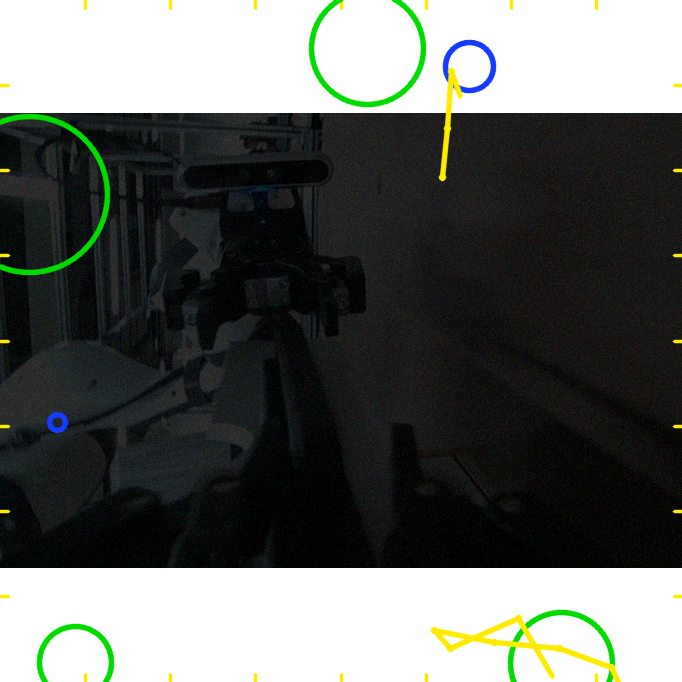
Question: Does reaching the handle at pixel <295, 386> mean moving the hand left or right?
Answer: Left

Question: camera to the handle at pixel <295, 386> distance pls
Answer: 0.156 metres

